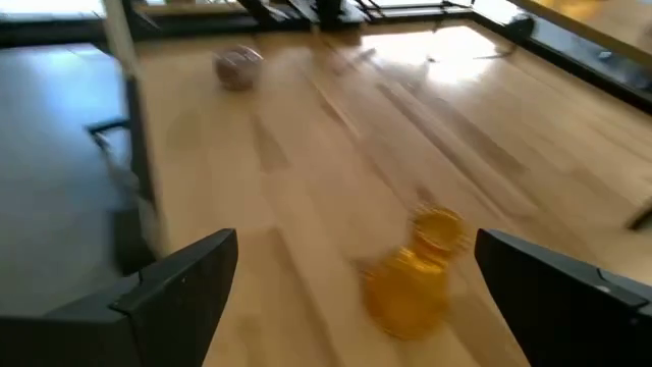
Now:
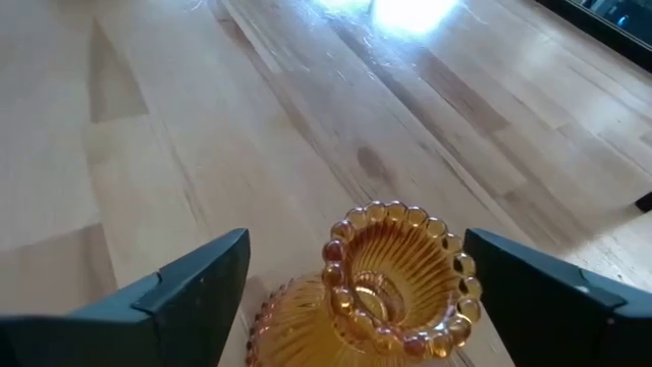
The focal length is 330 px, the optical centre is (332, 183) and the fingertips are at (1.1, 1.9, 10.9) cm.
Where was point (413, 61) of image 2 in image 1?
[454, 126]
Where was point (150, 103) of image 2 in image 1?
[291, 160]
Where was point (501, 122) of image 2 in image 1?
[520, 168]
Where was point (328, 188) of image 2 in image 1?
[396, 208]
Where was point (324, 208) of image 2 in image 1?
[394, 219]
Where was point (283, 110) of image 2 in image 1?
[367, 163]
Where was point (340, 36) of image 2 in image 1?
[401, 111]
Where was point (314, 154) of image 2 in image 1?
[387, 189]
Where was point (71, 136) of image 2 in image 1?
[254, 180]
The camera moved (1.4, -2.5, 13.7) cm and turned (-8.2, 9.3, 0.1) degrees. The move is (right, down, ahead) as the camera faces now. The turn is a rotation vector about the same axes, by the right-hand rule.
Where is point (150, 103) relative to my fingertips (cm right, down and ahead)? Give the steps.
Match in image 1: (291, 160)
Lens distortion: small
Corrected for the turn = (291, 160) rotated by (8.2, -9.3, -0.1) degrees = (233, 110)
Shift in x = 233 - 150 = 83 px
Pixels from centre = 233 - 332 = -99 px
Depth = (focal length * move right - pixels from centre * move ahead) / shift = (330 * 1.4 - (-99) * 13.7) / 83 = (462 - (-1356.3)) / 83 = 1818.3 / 83 = 21.9 cm
Right of the camera ≈ -12.2 cm
Down from the camera ≈ -5.4 cm
From the fingertips = (right, down, depth) - fingertips = (-12.2, -5.4, 21.9) - (1.1, 1.9, 10.9) = (-13.3, -7.3, 11.0) cm
Between the fingers? no
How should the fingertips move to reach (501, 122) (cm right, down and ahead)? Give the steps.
Match in image 1: (520, 168)
Lens distortion: small
Corrected for the turn = (520, 168) rotated by (8.2, -9.3, -0.1) degrees = (457, 123)
Shift in x = 457 - 501 = -44 px
Pixels from centre = 457 - 332 = 125 px
Depth = (focal length * move right - pixels from centre * move ahead) / shift = (330 * 1.4 - 125 * 13.7) / (-44) = (462 - 1712.5) / (-44) = -1250.5 / (-44) = 28.4 cm
Right of the camera ≈ 14.7 cm
Down from the camera ≈ -5.3 cm
From the fingertips = (right, down, depth) - fingertips = (14.7, -5.3, 28.4) - (1.1, 1.9, 10.9) = (13.6, -7.2, 17.5) cm
Between the fingers? no
